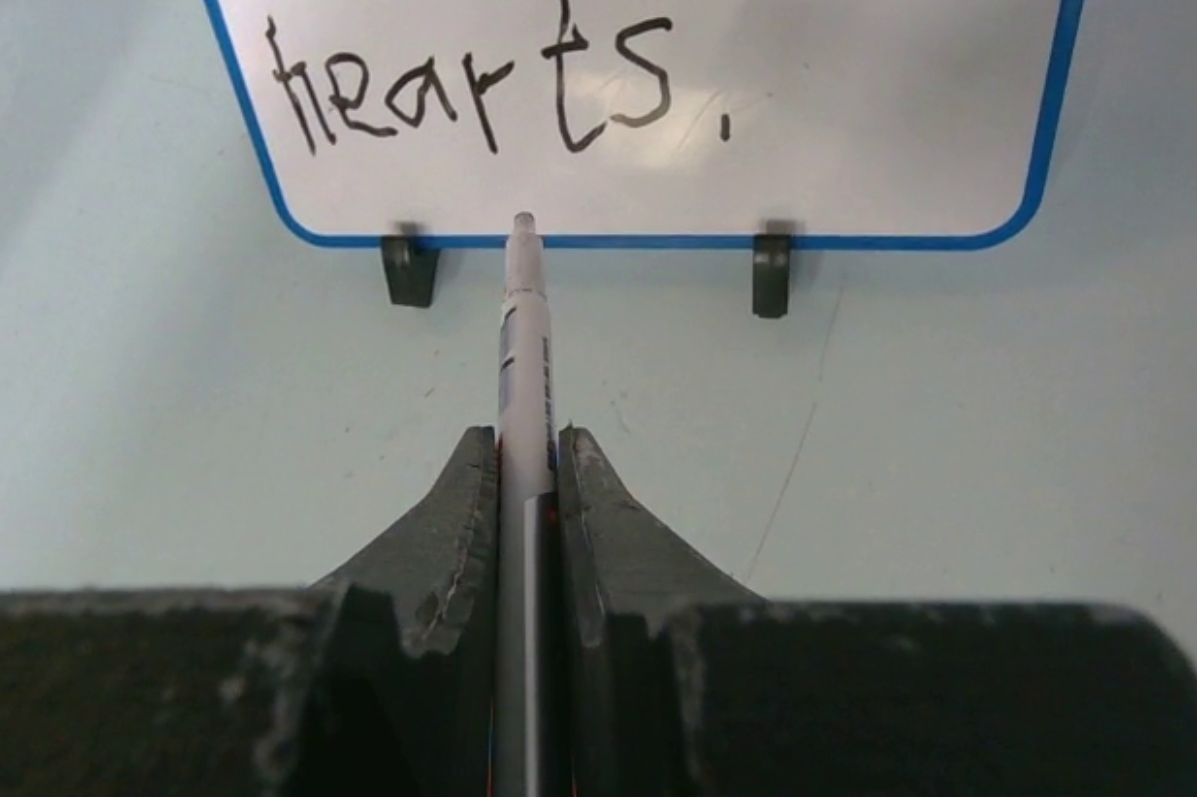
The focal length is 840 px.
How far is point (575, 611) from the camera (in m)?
0.093
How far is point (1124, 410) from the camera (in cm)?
28.4
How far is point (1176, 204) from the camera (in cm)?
29.6
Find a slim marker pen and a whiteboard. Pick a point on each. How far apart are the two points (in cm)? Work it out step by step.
Slim marker pen: at (524, 348), depth ≈ 15.7 cm
Whiteboard: at (872, 95), depth ≈ 27.4 cm
Gap in the image plane ≈ 14.0 cm
Depth gap = 27.4 - 15.7 = 11.7 cm
Total distance = sqrt(gap in the image plane^2 + depth gap^2) = sqrt(14.0^2 + 11.7^2) = 18.2 cm
